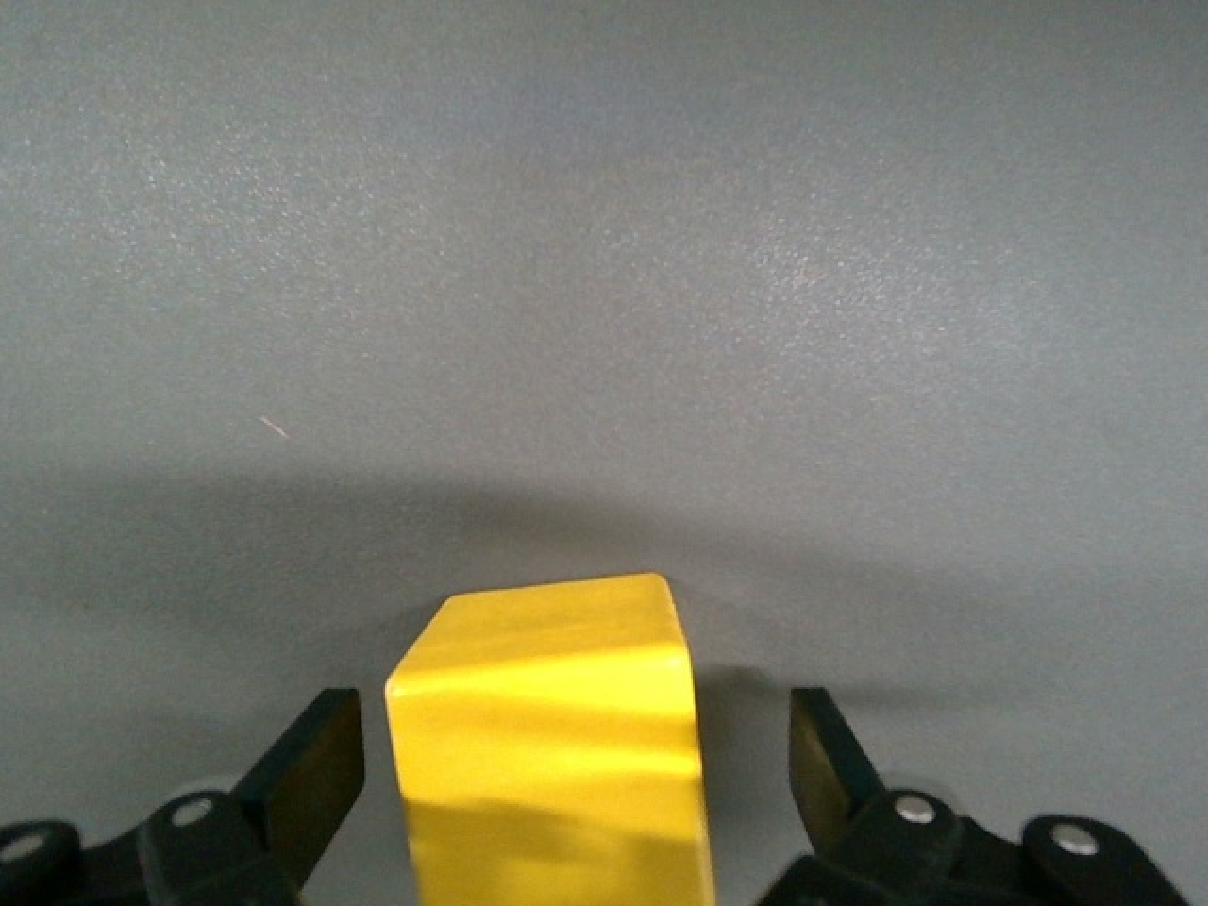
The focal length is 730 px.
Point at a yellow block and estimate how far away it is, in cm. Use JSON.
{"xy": [542, 706], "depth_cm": 11.6}
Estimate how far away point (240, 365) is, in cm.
16.1
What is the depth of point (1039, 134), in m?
0.161
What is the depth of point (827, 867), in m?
0.087
